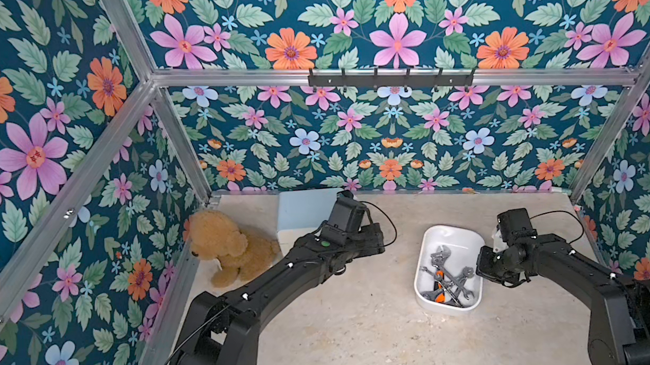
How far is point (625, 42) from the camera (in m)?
0.894
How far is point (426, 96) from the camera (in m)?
1.016
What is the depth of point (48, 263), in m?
0.689
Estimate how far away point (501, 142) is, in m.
1.135
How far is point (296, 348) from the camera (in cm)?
91.8
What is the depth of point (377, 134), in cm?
110.8
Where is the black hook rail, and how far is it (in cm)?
(343, 81), 94.8 cm
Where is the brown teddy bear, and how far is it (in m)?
(210, 234), 0.897 m
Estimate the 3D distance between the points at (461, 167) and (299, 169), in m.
0.502
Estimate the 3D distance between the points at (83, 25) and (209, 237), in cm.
48.1
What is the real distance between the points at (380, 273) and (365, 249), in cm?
24.1
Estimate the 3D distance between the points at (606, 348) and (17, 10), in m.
1.021
